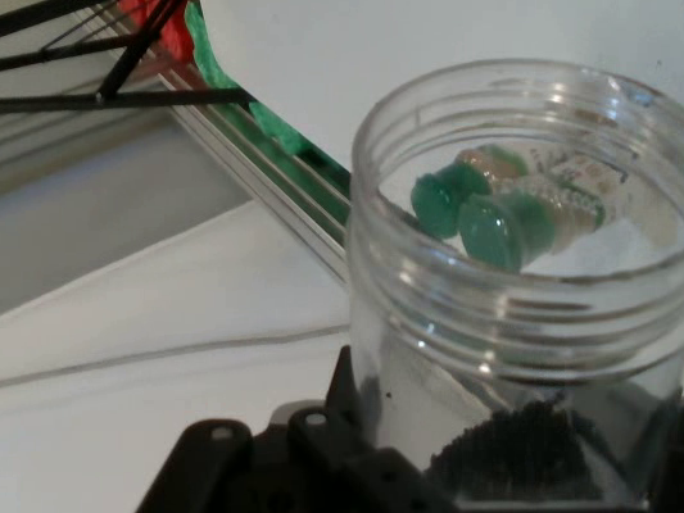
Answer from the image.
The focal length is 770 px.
From the camera's point of view, is pixel [221, 163] or pixel [284, 482] farther away?
[A] pixel [284, 482]
[B] pixel [221, 163]
[B] pixel [221, 163]
Tell me if pixel [152, 436] is beyond 500 mm from the camera.
[A] Yes
[B] No
[A] Yes
Checking: how far is pixel [131, 178] from pixel [221, 163]?
[A] 41 mm
[B] 130 mm
[C] 73 mm
[D] 231 mm
[B] 130 mm
Measure how far pixel [152, 436] and pixel [361, 84] are from each other.
[A] 378 mm
[B] 252 mm
[A] 378 mm
Depth reading at pixel [131, 178]?
[A] 1021 mm
[B] 509 mm
[A] 1021 mm
